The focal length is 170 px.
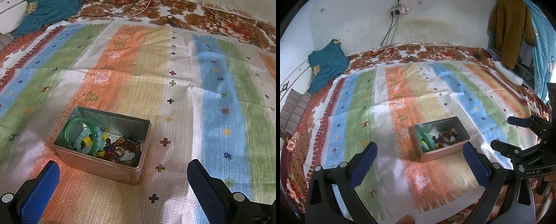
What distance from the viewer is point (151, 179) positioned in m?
0.262

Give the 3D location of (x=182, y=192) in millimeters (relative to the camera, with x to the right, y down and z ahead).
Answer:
(72, 125, 238)

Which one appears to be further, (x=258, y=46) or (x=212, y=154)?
(x=258, y=46)

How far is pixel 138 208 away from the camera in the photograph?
229mm

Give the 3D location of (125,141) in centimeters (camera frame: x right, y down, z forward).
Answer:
(-2.3, 5.4, 31.1)

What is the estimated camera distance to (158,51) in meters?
0.540

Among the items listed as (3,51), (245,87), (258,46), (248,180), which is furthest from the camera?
(258,46)

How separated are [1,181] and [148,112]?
345mm

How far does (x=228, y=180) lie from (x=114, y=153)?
0.722ft

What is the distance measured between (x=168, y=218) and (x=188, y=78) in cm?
35.2

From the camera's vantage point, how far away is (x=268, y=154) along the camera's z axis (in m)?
0.295

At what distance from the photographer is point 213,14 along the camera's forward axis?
76.9 cm

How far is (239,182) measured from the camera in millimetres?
259

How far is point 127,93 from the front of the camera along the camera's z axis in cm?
41.1

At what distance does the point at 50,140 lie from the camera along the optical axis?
0.305 m

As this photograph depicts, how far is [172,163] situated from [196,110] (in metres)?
0.151

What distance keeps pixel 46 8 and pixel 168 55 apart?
32.11 inches

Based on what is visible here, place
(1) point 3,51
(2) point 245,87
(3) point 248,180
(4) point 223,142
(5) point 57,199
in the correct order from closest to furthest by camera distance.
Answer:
(5) point 57,199 → (3) point 248,180 → (4) point 223,142 → (2) point 245,87 → (1) point 3,51

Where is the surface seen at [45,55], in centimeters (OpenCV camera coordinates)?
(-34.7, -22.0, 54.2)

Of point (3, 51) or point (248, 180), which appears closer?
point (248, 180)

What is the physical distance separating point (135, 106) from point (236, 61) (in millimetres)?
441

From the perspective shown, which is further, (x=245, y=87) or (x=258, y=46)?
(x=258, y=46)

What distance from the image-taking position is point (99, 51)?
1.757ft
